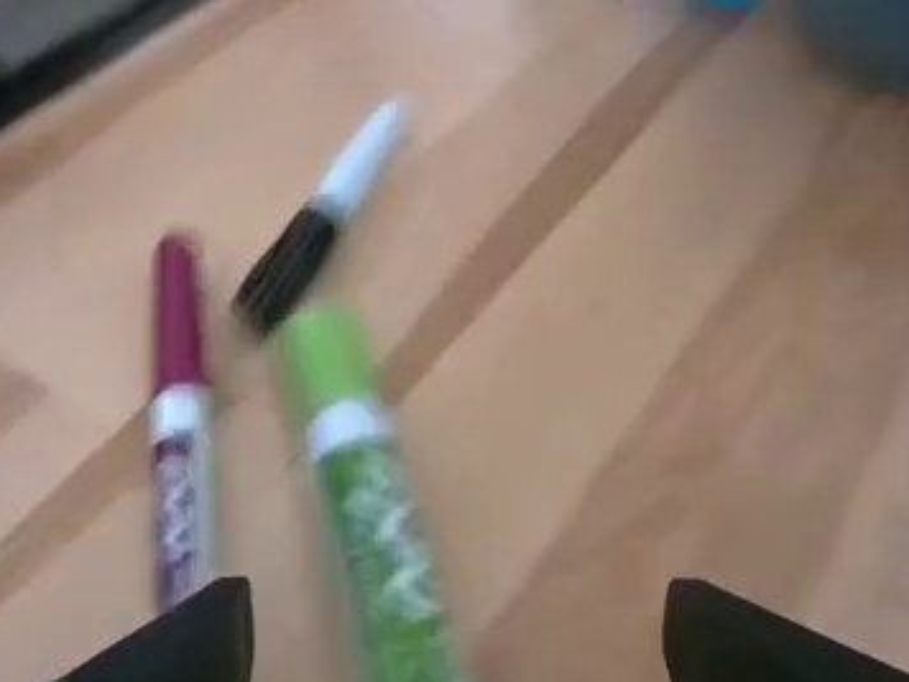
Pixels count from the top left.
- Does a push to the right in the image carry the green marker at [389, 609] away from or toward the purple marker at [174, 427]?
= away from
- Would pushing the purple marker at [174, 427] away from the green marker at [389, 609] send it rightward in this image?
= no
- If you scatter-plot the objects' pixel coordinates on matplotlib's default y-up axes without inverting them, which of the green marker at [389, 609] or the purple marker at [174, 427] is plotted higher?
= the green marker
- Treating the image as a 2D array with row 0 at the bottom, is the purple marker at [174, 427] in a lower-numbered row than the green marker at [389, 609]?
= no
